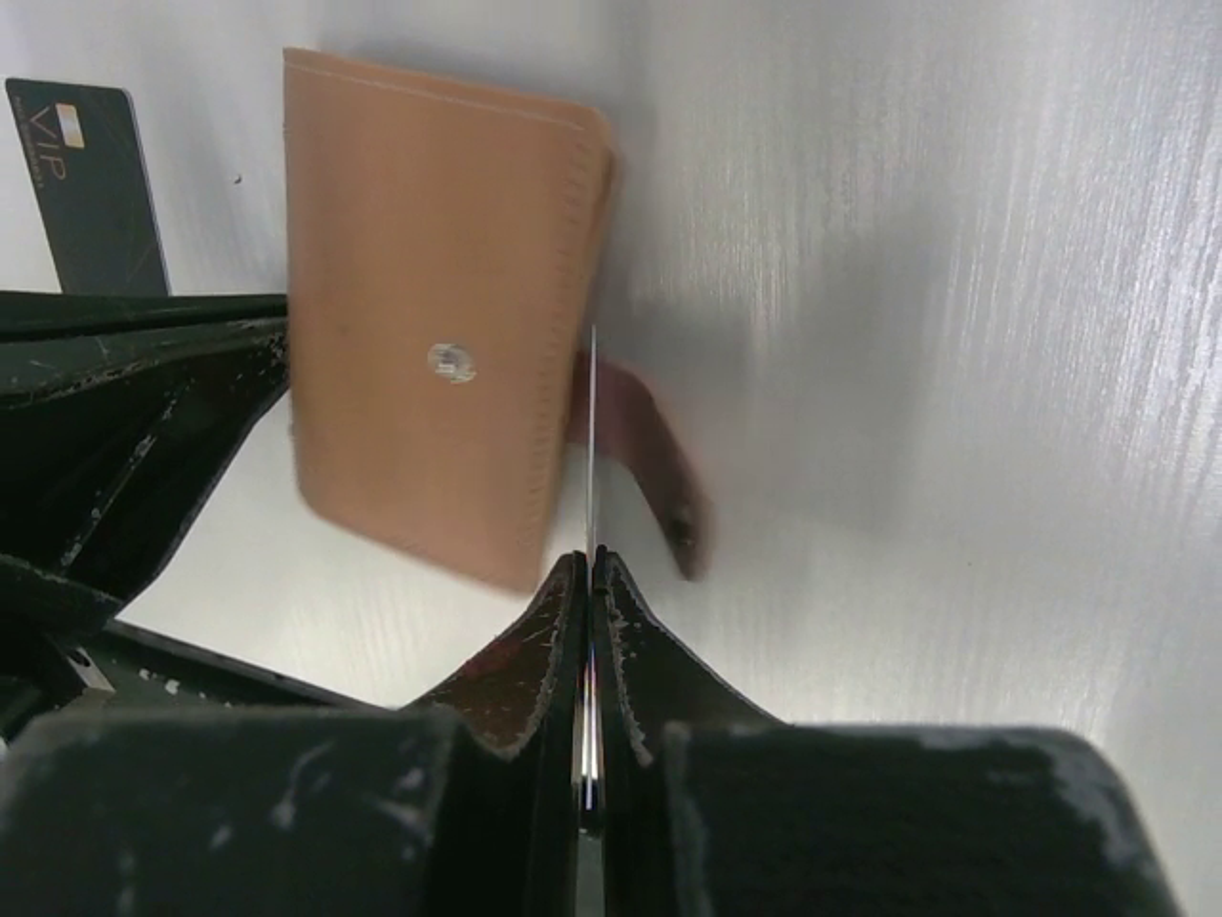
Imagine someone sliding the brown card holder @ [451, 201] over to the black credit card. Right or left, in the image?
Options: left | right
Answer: left
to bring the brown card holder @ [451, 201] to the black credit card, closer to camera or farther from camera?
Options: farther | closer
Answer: farther
